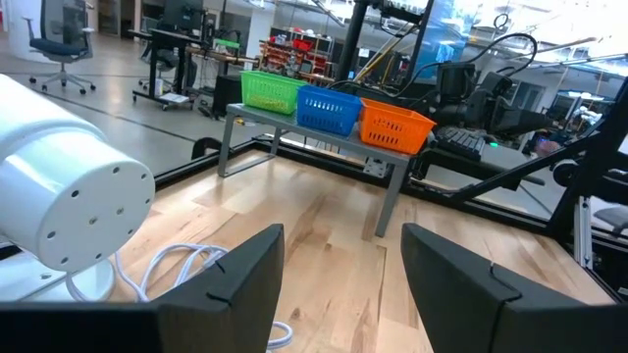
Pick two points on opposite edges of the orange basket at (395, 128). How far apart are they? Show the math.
Actual span: about 10.7 cm
Edges: (360, 119), (427, 136)
Span in pixels = sqrt((427 - 360)^2 + (136 - 119)^2) = 69 px
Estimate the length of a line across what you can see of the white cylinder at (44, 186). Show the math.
Actual span: about 9.5 cm
Edges: (9, 238), (89, 123)
Span in pixels = sqrt((89 - 9)^2 + (238 - 123)^2) = 140 px
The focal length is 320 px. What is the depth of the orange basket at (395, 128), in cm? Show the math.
Distance = focal length * actual span / span in pixels = 320 * 10.7 / 69 = 49.6 cm
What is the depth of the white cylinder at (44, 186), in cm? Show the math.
Distance = focal length * actual span / span in pixels = 320 * 9.5 / 140 = 21.7 cm
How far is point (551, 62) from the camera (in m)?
3.182
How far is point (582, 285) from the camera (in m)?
0.521
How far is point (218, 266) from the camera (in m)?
0.072
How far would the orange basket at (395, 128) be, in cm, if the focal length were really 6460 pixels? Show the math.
Distance = focal length * actual span / span in pixels = 6460 * 10.7 / 69 = 1001.8 cm
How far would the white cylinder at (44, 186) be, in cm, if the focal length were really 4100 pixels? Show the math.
Distance = focal length * actual span / span in pixels = 4100 * 9.5 / 140 = 278.2 cm
